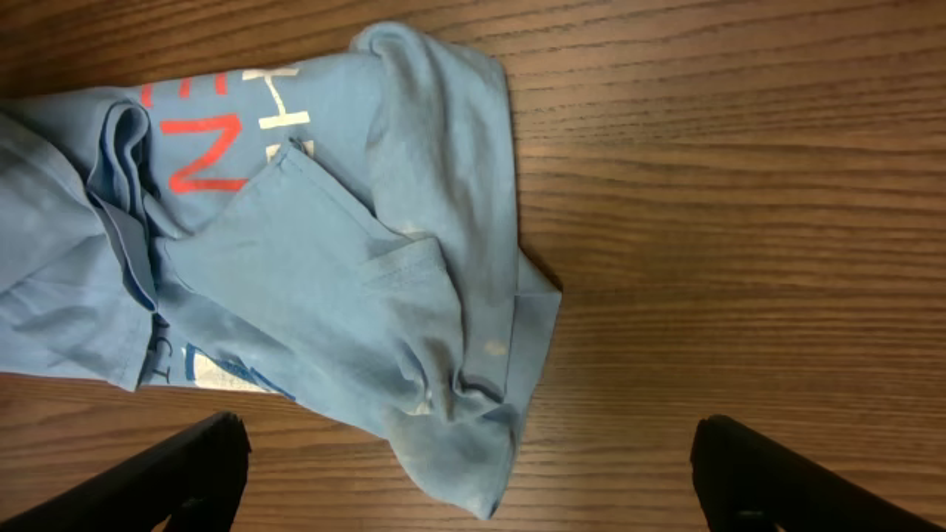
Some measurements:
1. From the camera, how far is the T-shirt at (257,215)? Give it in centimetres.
24.9
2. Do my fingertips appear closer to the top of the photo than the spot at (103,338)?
no
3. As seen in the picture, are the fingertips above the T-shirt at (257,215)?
no
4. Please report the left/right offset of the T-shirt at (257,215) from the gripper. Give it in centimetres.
11.1 left
